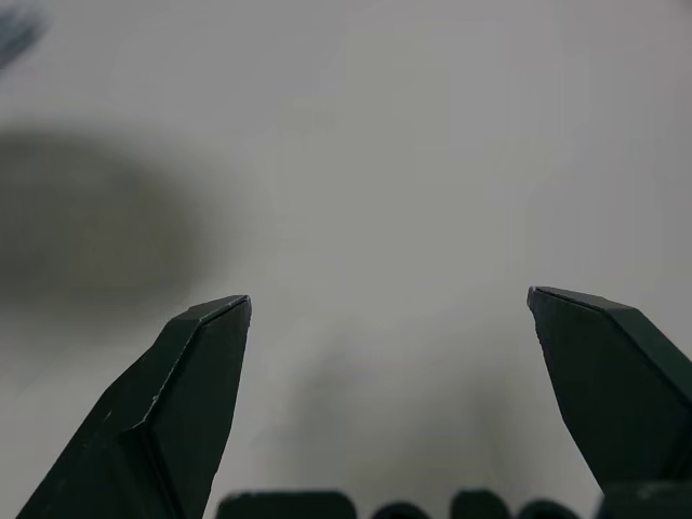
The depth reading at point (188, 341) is 7.0 centimetres.
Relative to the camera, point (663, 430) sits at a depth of 6.2 centimetres.
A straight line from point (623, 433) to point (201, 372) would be 7.1 centimetres long.
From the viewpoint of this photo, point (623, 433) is 7.0 centimetres away.
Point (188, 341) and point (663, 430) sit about 7.4 centimetres from each other.
